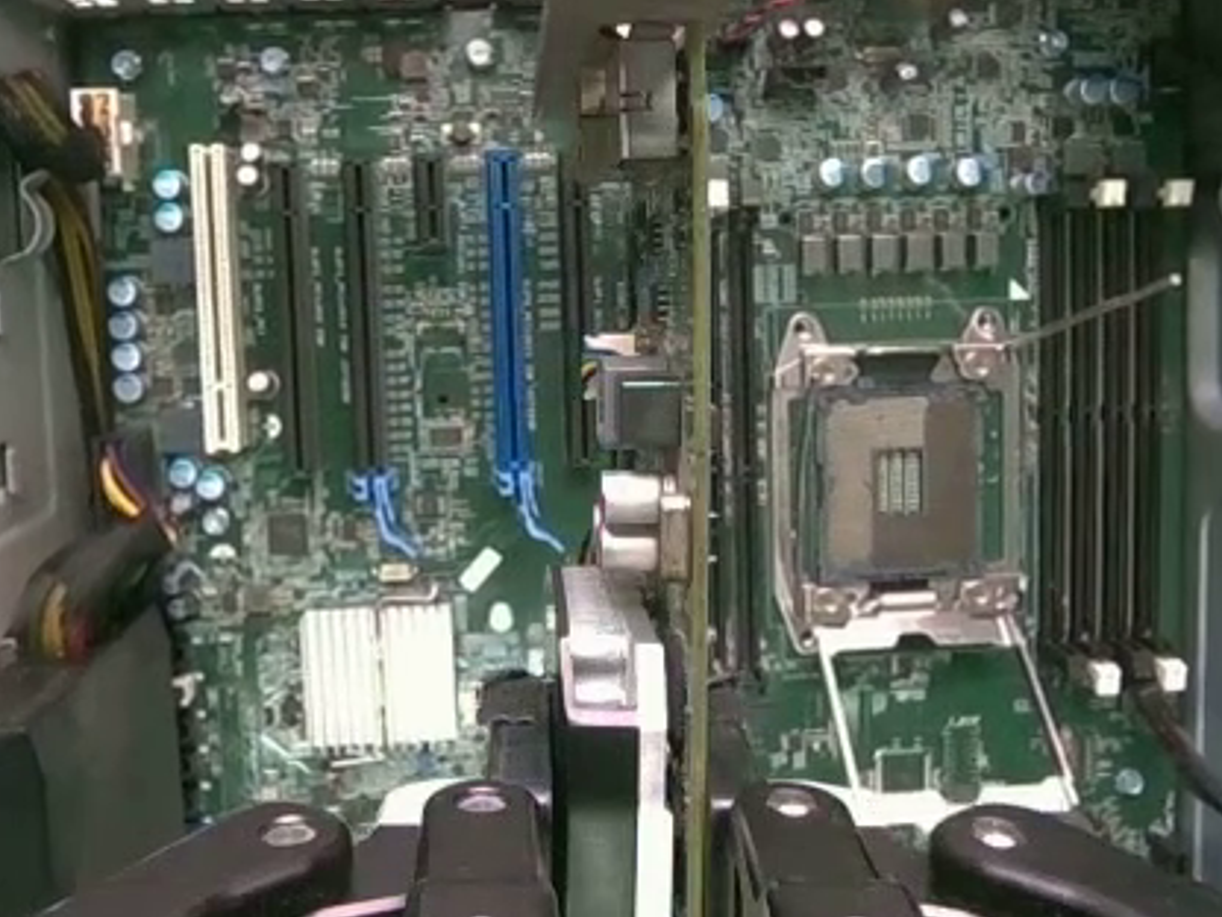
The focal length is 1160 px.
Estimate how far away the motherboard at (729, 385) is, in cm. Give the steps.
True span ≈ 31.8 cm
Endpoints: (116, 385), (1182, 385)
Apparent span = 1182 − 116 = 1066 px
Distance = focal length × true span / apparent span = 1160 × 31.8 / 1066 = 34.6 cm
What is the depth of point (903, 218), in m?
0.343
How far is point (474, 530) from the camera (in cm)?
34.3
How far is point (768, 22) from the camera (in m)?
0.334
